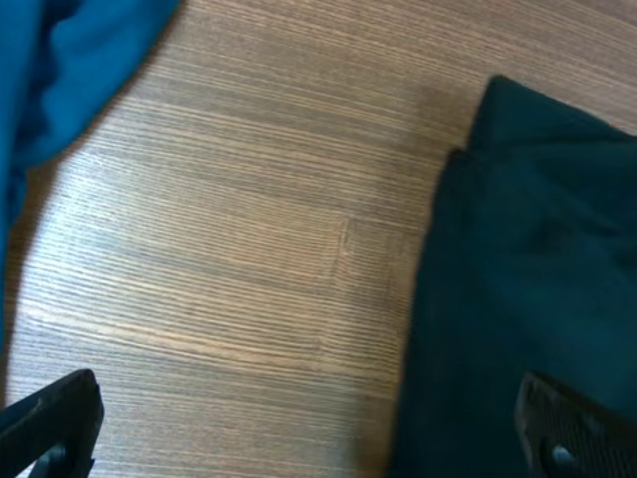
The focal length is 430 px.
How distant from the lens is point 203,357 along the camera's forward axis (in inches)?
9.56

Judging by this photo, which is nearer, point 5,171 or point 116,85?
point 5,171

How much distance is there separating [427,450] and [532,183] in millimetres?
183

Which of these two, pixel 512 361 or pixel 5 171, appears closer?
pixel 5 171

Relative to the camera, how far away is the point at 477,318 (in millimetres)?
277

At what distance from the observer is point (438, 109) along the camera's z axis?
0.278 m

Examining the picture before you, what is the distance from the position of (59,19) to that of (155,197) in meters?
0.101

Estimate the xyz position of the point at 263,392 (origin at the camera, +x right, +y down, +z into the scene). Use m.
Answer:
(-0.032, 0.089, 0.249)

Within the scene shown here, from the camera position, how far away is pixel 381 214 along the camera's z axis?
26.8 centimetres

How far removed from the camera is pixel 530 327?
0.282 m

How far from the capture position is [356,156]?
266mm

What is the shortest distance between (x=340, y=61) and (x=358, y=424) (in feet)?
0.727

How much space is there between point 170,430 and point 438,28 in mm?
295

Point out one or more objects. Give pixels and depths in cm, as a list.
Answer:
- shorts (577,252): 29.0 cm

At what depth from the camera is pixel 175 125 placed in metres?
0.244

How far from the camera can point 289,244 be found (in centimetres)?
25.5

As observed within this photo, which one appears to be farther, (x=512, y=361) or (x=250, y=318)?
(x=512, y=361)

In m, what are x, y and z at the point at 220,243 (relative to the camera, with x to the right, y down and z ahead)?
(-0.056, 0.003, 0.247)
